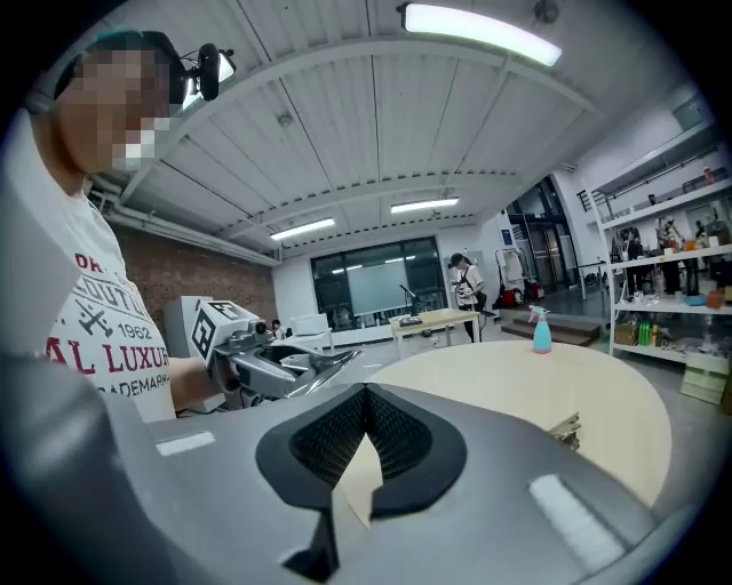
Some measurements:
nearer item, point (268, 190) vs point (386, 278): point (268, 190)
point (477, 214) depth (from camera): 3.89 m
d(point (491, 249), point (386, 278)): 3.05 m
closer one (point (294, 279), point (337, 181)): point (337, 181)
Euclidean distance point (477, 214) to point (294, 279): 5.19 m
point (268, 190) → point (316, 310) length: 3.02 m
